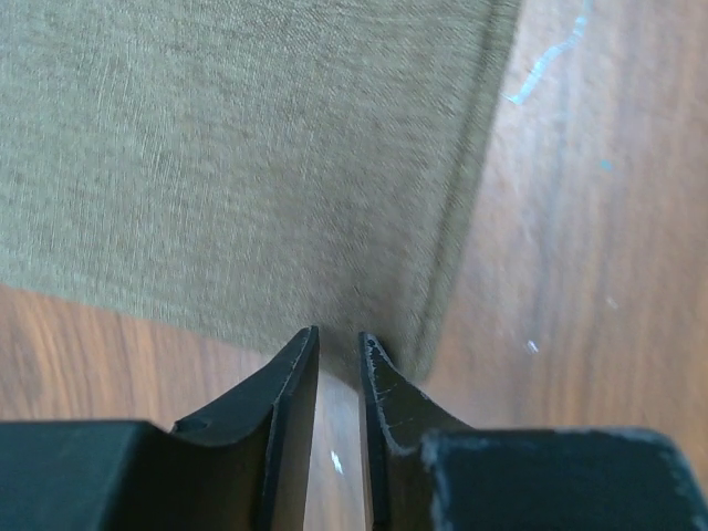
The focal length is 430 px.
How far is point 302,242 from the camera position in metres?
0.156

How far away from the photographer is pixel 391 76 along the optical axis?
0.465 ft

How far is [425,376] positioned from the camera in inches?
6.32

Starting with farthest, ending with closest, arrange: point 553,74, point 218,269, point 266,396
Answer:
point 218,269, point 553,74, point 266,396

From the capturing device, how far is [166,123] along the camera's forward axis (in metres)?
0.154

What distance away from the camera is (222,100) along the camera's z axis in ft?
0.491

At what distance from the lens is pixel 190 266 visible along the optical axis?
0.536ft

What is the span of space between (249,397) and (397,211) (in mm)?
86

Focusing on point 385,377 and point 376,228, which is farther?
point 376,228

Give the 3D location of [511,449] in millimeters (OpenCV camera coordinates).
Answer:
(11, 14, 33)

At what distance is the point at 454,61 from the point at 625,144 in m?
0.061

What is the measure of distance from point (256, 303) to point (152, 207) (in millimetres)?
53

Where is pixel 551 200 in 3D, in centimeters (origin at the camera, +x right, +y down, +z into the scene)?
(6.4, -2.3, 14.3)

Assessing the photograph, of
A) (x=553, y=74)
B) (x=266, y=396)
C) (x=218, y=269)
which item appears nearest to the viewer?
(x=266, y=396)

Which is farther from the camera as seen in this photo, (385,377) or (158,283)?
(158,283)

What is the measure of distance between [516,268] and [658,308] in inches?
1.97

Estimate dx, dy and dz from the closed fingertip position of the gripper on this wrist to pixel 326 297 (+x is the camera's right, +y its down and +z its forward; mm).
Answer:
(-4, -14, 11)

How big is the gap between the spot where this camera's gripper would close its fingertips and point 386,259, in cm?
3.3

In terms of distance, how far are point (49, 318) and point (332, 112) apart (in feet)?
0.468

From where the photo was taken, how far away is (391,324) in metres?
0.158

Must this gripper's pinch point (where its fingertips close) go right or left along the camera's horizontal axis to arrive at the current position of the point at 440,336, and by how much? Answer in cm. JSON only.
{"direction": "right", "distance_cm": 3.7}

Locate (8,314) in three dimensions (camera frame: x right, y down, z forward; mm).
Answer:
(-147, 19, 178)

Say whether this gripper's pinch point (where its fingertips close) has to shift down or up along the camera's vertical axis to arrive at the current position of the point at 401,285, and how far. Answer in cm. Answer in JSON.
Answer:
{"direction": "up", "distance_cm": 1.8}

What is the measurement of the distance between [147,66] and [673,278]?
0.641ft

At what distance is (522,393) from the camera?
0.516 feet

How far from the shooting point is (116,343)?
174 millimetres

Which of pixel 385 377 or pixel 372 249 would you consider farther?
pixel 372 249
